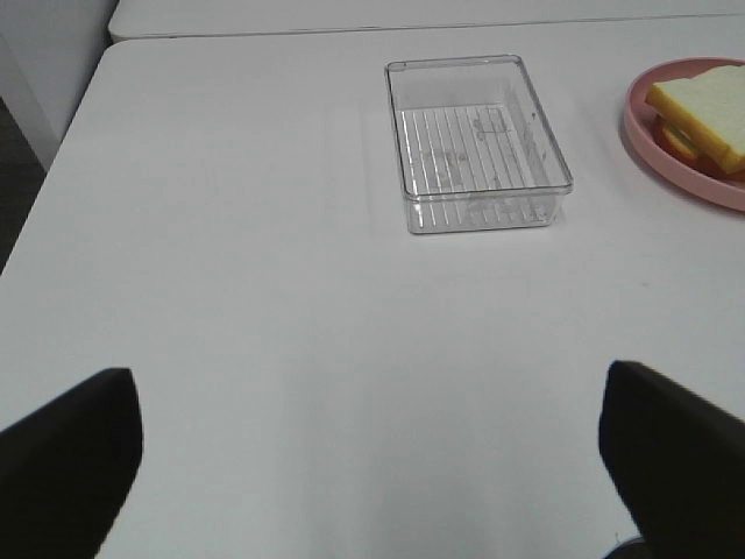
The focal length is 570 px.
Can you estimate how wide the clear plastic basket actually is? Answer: Just about 13.7 cm.
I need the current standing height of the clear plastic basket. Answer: I'd say 4.4 cm.
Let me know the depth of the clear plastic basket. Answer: Somewhere near 54.8 cm.
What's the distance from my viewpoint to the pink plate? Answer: About 56.1 cm from the camera.
